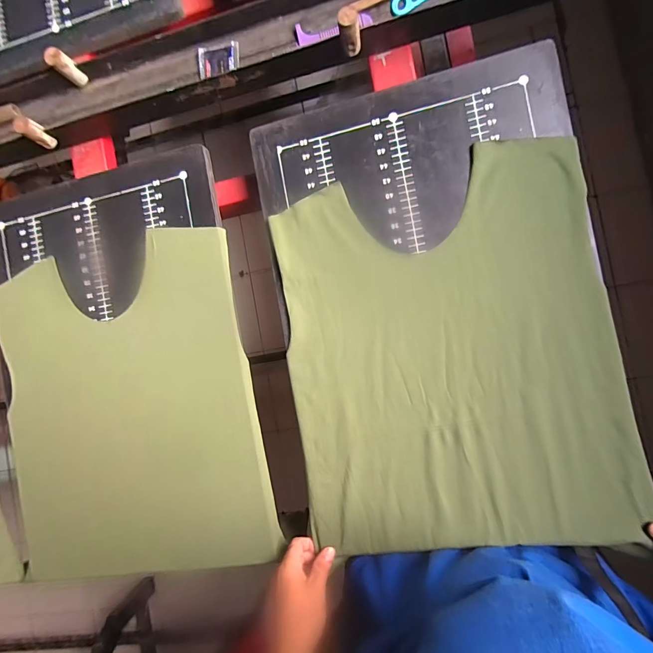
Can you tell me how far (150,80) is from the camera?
530 millimetres

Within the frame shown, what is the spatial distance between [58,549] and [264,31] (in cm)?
82.5

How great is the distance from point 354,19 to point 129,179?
1.256ft

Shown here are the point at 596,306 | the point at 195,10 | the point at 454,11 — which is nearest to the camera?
the point at 596,306

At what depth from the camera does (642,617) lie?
0.404 meters

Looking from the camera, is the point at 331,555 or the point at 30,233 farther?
the point at 30,233

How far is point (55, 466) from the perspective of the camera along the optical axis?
582 mm

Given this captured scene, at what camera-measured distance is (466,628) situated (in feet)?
0.901

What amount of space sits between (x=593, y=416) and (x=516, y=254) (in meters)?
0.212

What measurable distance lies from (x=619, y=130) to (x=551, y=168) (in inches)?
41.83

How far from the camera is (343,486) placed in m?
0.489

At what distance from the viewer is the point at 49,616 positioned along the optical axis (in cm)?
141.4

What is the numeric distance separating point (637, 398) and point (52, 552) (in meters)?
1.623

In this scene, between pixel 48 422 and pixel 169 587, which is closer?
pixel 48 422

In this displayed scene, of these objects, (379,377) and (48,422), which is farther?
(48,422)

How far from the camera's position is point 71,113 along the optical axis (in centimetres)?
54.8

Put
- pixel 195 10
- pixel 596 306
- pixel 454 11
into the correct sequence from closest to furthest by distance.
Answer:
pixel 596 306 → pixel 454 11 → pixel 195 10

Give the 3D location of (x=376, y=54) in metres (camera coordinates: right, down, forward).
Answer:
(0.067, -0.365, 0.491)

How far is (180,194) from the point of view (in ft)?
1.718

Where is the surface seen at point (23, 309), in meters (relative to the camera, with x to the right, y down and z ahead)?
(-0.465, -0.026, 0.561)

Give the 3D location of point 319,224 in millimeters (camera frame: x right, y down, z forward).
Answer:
(-9, -139, 497)

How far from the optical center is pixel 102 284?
0.554 m

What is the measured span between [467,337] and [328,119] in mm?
340
